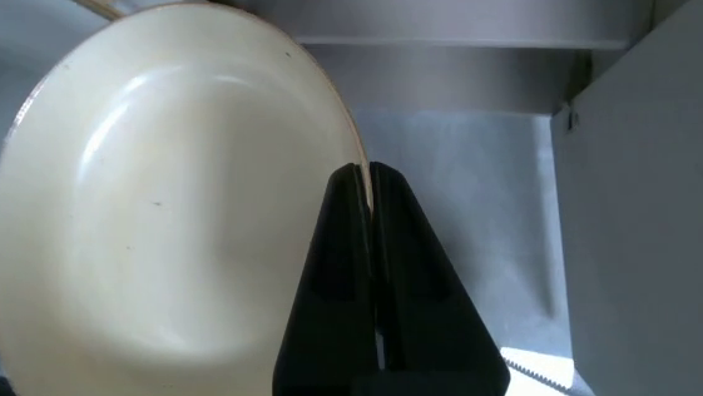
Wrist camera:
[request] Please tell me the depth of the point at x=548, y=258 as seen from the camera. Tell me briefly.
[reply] 785 mm.
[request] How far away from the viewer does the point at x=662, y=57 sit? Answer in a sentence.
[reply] The depth is 348 mm.
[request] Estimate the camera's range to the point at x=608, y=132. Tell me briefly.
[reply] Somewhere near 458 mm.
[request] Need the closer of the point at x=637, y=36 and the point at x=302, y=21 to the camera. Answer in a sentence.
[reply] That's the point at x=637, y=36.
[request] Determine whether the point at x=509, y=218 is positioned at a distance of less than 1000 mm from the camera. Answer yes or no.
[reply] yes
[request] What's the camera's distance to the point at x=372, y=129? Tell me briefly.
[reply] 864 mm or so.
